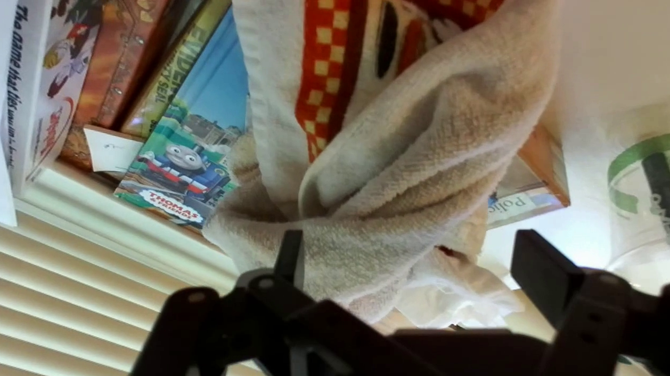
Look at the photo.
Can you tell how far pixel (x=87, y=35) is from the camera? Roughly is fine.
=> 22 centimetres
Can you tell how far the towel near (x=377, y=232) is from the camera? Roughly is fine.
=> 17 centimetres
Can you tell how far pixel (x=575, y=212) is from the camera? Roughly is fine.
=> 33 centimetres
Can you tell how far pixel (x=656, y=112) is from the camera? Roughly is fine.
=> 24 centimetres
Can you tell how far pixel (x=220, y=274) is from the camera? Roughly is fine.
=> 44 centimetres
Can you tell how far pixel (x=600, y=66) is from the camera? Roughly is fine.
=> 23 centimetres
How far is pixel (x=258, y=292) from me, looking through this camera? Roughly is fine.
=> 11 centimetres
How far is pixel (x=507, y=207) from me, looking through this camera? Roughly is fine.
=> 26 centimetres
